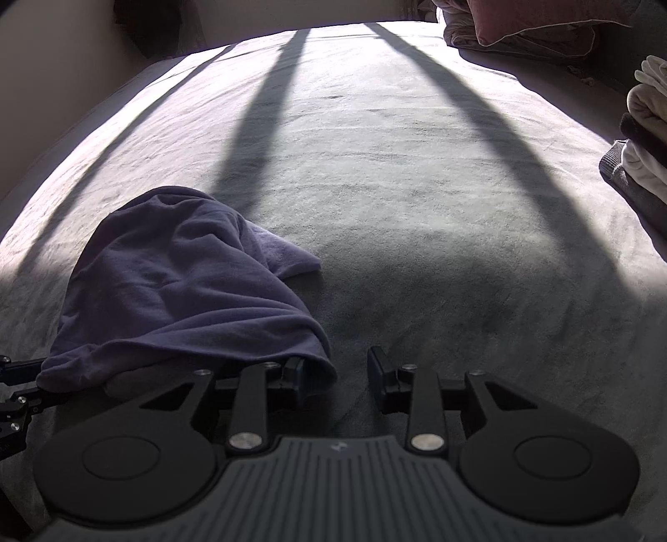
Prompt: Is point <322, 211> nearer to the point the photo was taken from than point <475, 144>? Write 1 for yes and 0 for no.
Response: 1

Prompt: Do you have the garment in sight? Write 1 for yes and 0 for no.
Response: 1

